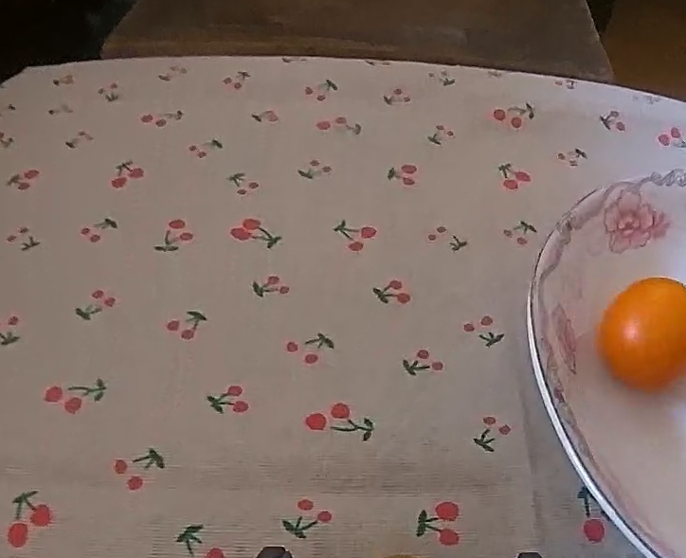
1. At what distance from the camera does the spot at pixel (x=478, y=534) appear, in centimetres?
It's 18.2 centimetres away.
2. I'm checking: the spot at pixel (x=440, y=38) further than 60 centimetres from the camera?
No
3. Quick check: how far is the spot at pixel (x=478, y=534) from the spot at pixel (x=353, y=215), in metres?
Estimated: 0.135 metres.
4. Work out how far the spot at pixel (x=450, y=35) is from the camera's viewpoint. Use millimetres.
Roughly 376 millimetres from the viewpoint.
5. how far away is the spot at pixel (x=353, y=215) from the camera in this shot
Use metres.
I'd estimate 0.274 metres.
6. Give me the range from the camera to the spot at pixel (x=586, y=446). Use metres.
I'd say 0.167 metres.
